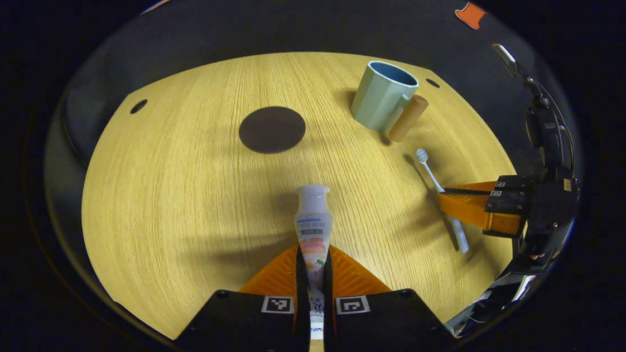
### Let me check the distance from the white toothpaste tube at (312, 221) to the wooden table at (180, 193).
1: 12.9 cm
2: 18.7 cm
3: 8.9 cm
2

### Say the depth of point (308, 220).
1: 12.8 cm
2: 88.4 cm
3: 46.4 cm
4: 24.4 cm
1

### The wooden table at (180, 193) vs point (380, 55): is the first one nearer the camera?
1: Yes
2: No
1

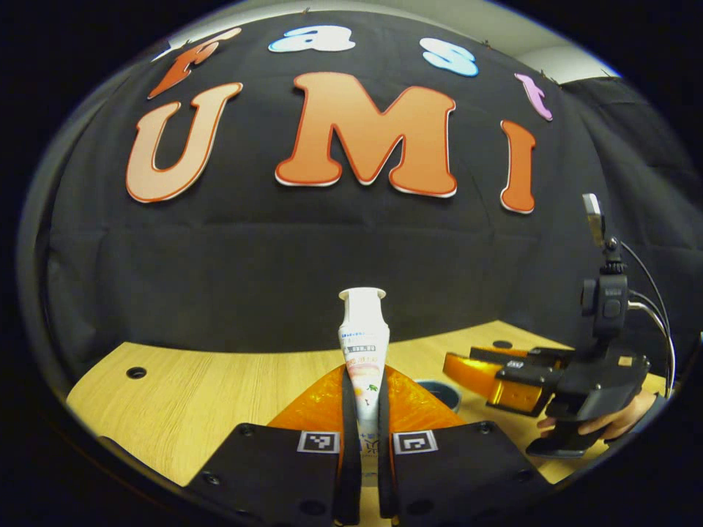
### Let me check the distance from the toothpaste at (363, 345) to point (376, 395).
1: 3.3 cm
2: 10.7 cm
3: 5.9 cm
4: 1.8 cm
1

### Say the depth of point (532, 251).
1: 32.4 cm
2: 51.6 cm
2

### The toothpaste at (363, 345) vs point (228, 309): is the first one nearer the camera?
1: No
2: Yes
2

